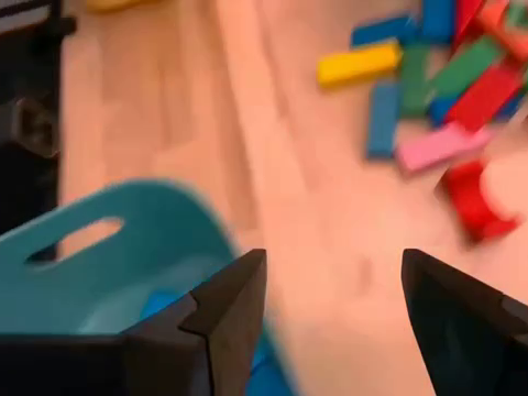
[request] How far does the hand have to reach forward to get level with the blue bar block at 387,89?
A. 9.5 inches
B. 19.7 inches
C. 13.7 inches
[reply] A
[request] Along the gripper's forward direction, how far do the fingertips have left to the pink bar?
A. 7.9 inches
B. 17.2 inches
C. 3.6 inches
D. 1.7 inches
[reply] A
[request] Right or left: which way to slide the gripper toward the red block at 497,86?
A. right
B. left
[reply] A
[request] how far sideways is the pink bar from the tool tip
A. 4.5 inches to the left
B. 4.5 inches to the right
[reply] B
[request] Please report the distance between the lens and the red block at 497,86.
A. 11.4 inches
B. 5.9 inches
C. 3.0 inches
[reply] A
[request] what in-plane offset gets the end effector aligned with the blue bar block at 387,89 in the wrist cam view
A. 2.7 inches to the left / 1.4 inches up
B. 2.7 inches to the right / 1.4 inches up
C. 2.7 inches to the left / 1.4 inches down
D. 2.7 inches to the right / 1.4 inches down
[reply] B
